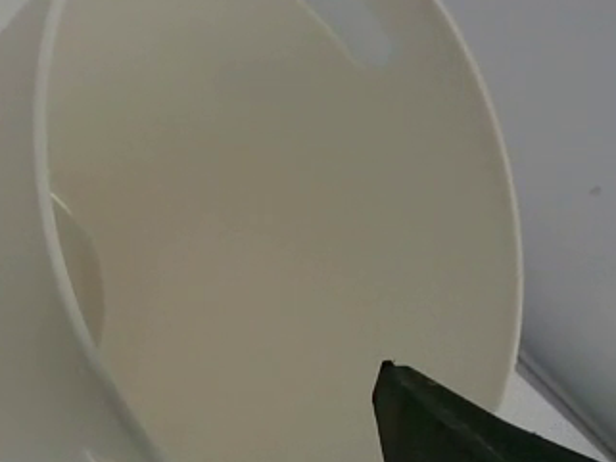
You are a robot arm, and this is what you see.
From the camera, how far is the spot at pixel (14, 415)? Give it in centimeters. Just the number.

19

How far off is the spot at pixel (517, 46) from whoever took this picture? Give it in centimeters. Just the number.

53

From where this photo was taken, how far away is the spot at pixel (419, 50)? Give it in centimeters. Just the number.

28

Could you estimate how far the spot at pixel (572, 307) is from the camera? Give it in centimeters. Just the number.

75

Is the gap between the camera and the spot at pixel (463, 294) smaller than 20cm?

nope

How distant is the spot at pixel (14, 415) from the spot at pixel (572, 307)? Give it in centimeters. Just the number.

65

